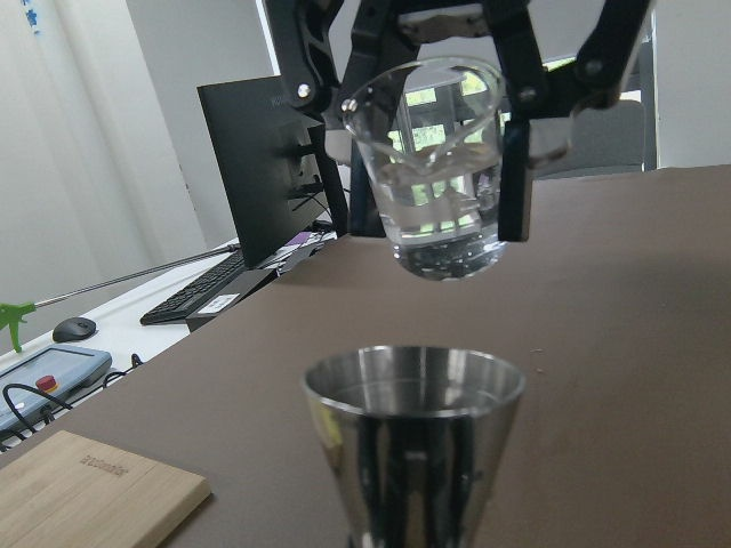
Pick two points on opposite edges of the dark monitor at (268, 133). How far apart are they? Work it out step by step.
Real span ≈ 31.4 cm
Opposite edges: (253, 79), (296, 234)
Span in pixels = √((296 - 253)² + (234 - 79)²) = 161 px
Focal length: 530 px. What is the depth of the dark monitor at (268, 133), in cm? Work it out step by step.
Depth = focal length × real span / span in pixels = 530 × 31.4 / 161 = 103.4 cm
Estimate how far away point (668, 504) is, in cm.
34.7
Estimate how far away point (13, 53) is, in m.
2.33
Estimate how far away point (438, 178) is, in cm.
17.1
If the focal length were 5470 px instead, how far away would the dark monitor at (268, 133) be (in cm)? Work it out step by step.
Depth = focal length × real span / span in pixels = 5470 × 31.4 / 161 = 1066.8 cm
